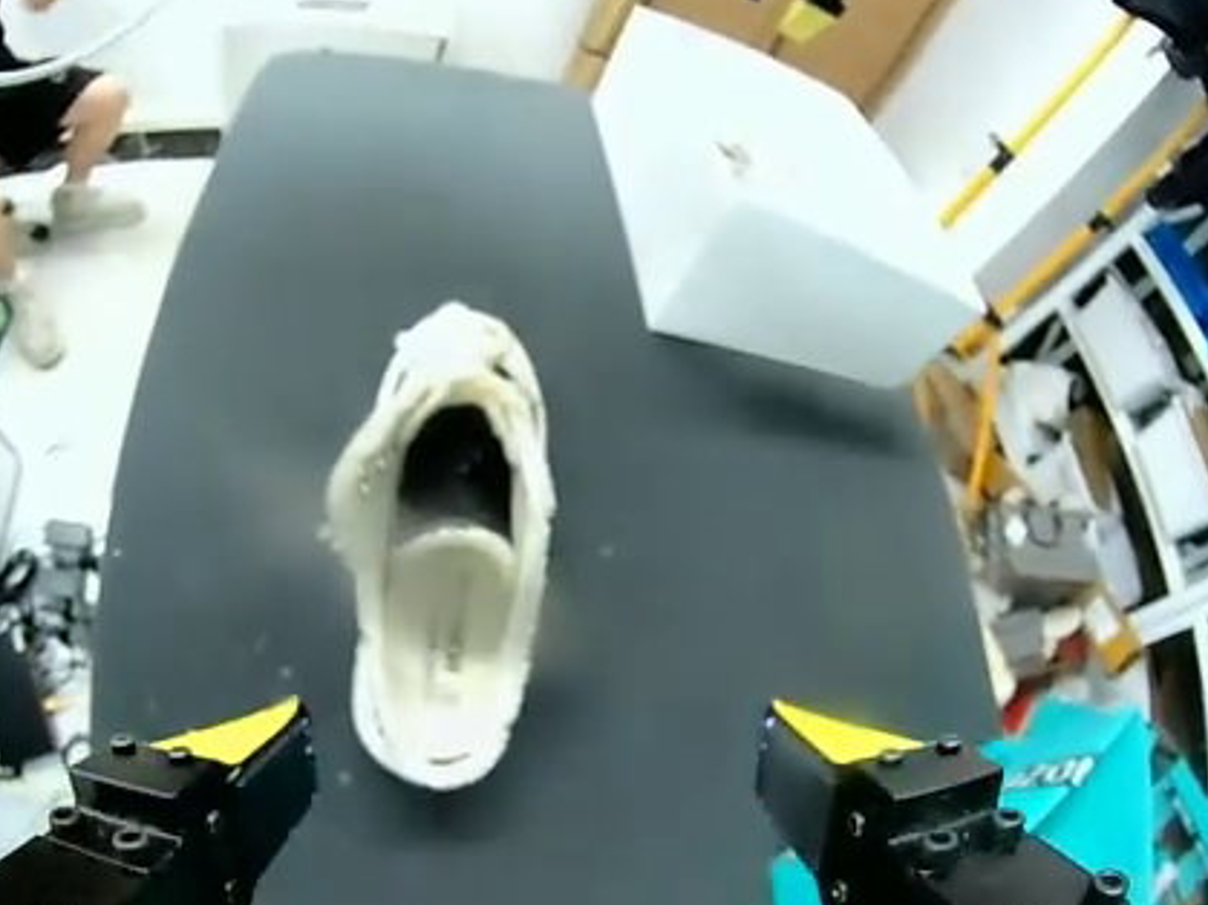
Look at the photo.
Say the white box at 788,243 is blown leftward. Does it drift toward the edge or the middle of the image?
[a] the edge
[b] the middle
b
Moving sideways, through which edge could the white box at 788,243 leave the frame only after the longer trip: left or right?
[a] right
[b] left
b
